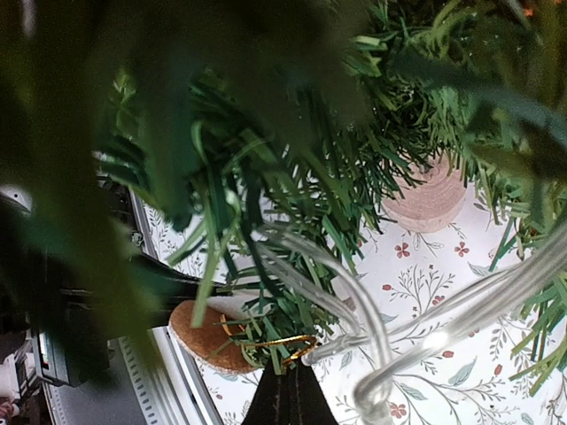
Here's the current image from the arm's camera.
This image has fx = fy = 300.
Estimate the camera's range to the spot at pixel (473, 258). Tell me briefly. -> The spot at pixel (473, 258) sits 22.4cm from the camera.
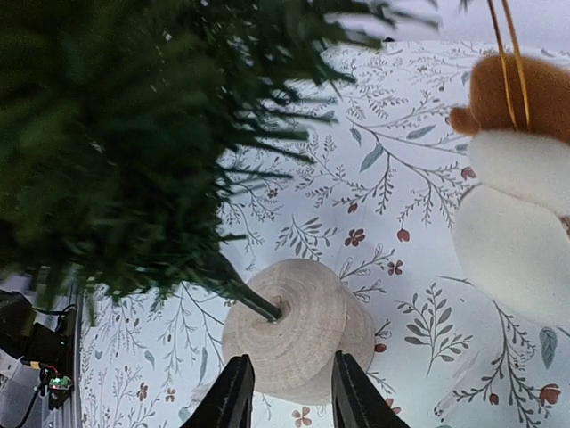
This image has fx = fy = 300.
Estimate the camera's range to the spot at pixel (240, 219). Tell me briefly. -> The spot at pixel (240, 219) sits 33.4cm from the camera.
